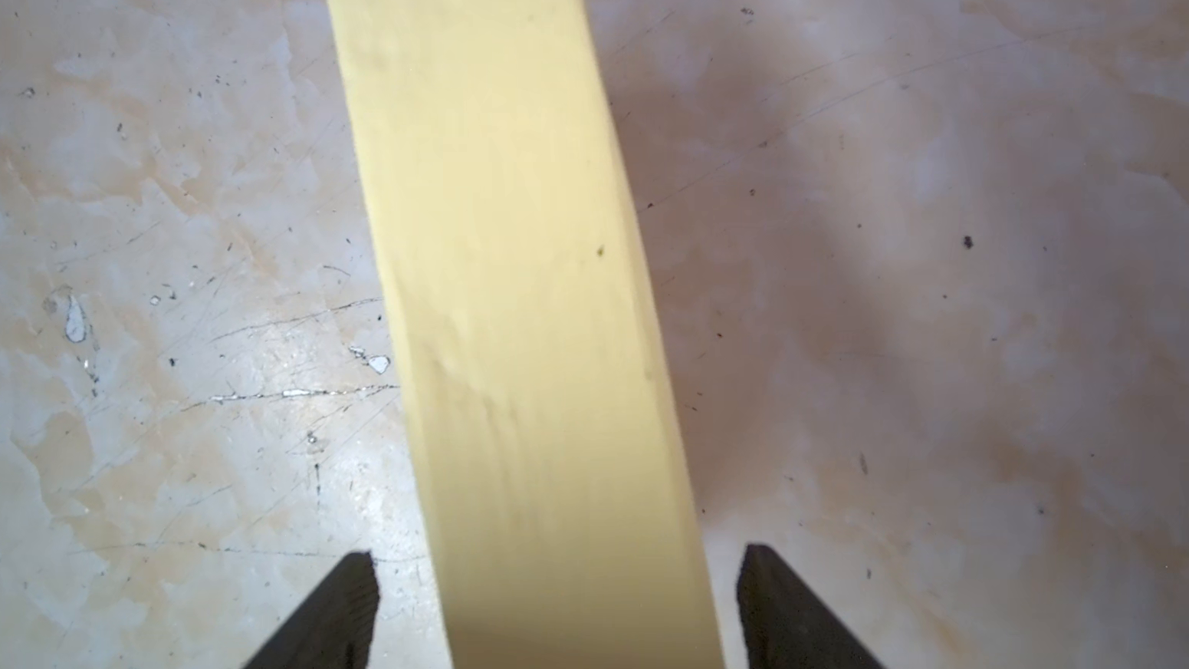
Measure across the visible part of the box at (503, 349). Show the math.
True span ≈ 4.1 cm
Edge pixels: (397, 370), (658, 319)
Span in the image = sqrt((658 - 397)^2 + (370 - 319)^2) = 266 px
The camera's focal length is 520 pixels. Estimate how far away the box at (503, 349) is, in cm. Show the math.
Depth = focal length * true span / span in the image = 520 * 4.1 / 266 = 8.0 cm
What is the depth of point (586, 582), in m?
0.08
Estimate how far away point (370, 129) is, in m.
0.08
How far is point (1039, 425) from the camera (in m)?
0.17
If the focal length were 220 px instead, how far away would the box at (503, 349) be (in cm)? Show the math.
Depth = focal length * true span / span in the image = 220 * 4.1 / 266 = 3.4 cm
